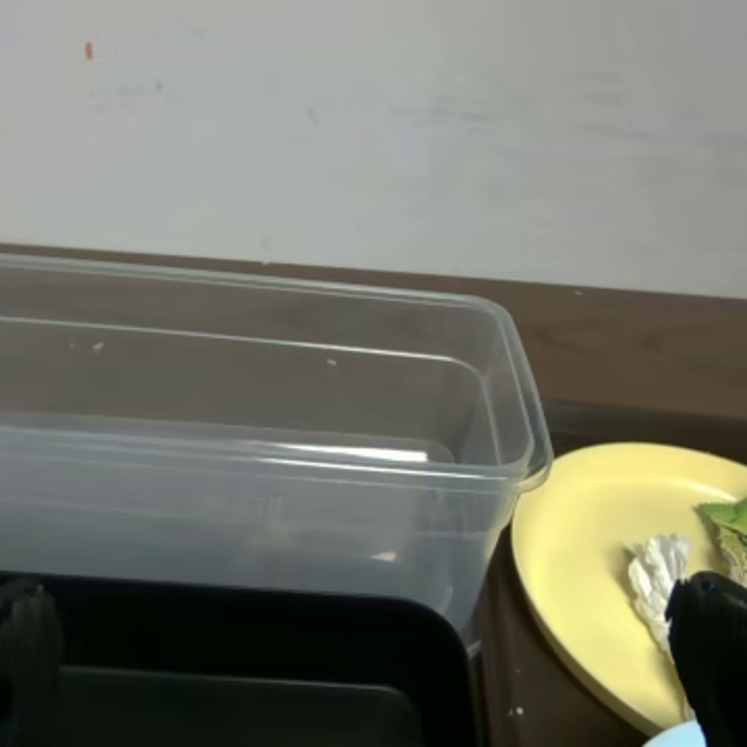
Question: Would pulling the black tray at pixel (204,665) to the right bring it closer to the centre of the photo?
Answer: yes

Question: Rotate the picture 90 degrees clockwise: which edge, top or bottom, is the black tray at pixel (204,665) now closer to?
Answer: top

